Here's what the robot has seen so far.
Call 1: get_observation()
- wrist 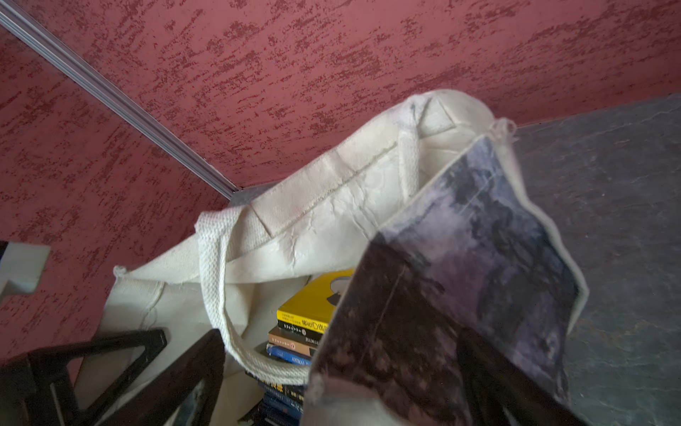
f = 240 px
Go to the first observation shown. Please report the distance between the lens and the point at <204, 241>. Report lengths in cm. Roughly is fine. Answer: 15 centimetres
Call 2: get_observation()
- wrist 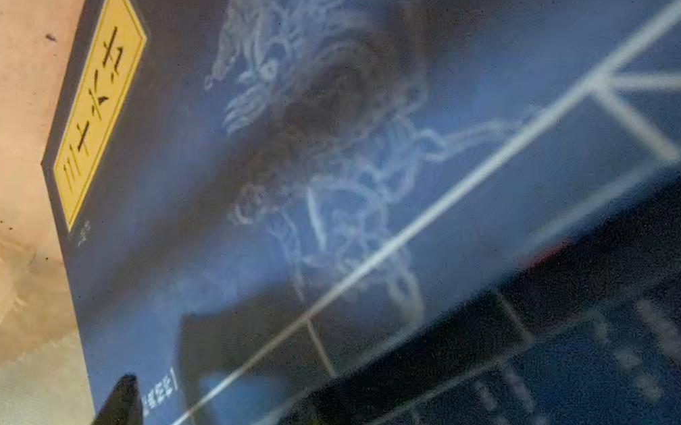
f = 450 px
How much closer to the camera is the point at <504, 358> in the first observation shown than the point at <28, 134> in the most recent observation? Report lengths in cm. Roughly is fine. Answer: 8 centimetres
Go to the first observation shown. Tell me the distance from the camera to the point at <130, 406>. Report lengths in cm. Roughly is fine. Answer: 6 centimetres
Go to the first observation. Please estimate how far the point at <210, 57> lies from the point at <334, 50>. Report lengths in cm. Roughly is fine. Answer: 24 centimetres
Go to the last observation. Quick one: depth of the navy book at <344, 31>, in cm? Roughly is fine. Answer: 7 centimetres
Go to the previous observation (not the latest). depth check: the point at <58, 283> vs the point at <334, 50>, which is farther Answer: The point at <58, 283>
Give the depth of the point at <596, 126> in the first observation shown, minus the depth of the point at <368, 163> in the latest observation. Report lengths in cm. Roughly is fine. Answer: 29 centimetres
